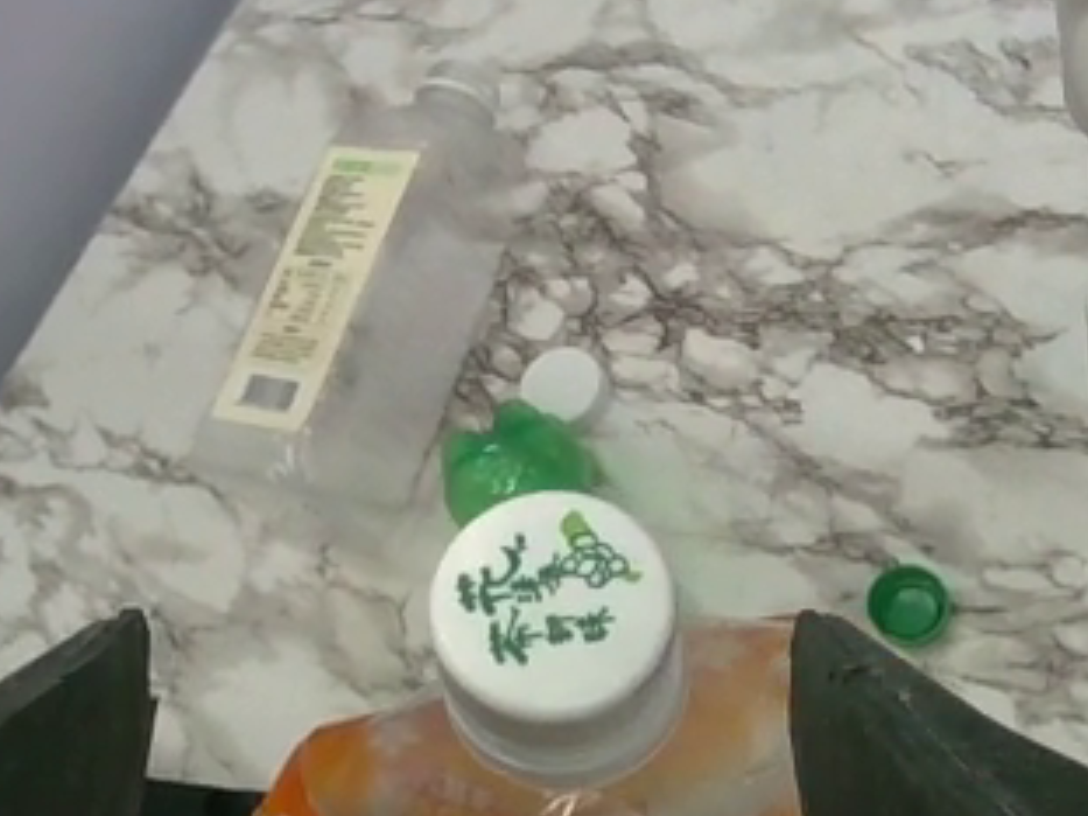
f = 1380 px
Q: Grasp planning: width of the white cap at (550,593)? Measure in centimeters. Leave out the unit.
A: 2.7
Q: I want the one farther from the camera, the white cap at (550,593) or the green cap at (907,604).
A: green cap
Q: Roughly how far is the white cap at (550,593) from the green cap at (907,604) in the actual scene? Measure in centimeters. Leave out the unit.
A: 38.6
